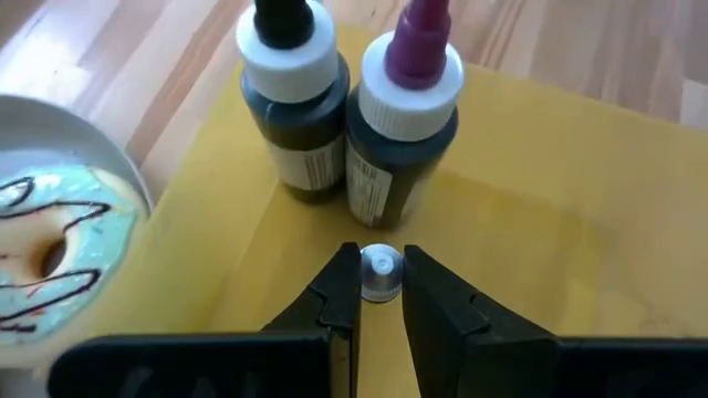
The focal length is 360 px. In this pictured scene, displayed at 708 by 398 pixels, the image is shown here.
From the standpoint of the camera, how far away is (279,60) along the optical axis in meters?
0.091

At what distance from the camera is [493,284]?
6.63 inches

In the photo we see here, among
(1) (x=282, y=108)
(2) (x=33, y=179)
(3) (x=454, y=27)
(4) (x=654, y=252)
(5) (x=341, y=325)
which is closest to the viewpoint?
(5) (x=341, y=325)

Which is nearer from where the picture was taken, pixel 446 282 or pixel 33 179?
pixel 446 282

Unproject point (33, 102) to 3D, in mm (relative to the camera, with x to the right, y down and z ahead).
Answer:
(-155, -48, 170)

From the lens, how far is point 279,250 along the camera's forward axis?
0.171 metres

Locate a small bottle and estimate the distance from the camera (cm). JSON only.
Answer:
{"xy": [379, 272], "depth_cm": 9.9}

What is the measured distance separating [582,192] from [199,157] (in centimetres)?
20.1

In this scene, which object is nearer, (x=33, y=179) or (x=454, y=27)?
(x=33, y=179)

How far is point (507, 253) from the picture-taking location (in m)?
0.173

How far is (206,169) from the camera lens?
0.605 ft

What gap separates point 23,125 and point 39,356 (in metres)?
0.115

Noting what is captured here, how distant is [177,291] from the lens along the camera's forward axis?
16.3cm

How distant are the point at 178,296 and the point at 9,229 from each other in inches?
2.72

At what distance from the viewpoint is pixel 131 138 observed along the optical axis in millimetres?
189

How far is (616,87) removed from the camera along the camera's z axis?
0.209 meters

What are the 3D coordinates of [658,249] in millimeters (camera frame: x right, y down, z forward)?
(150, 23, 176)

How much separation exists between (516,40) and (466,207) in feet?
0.386
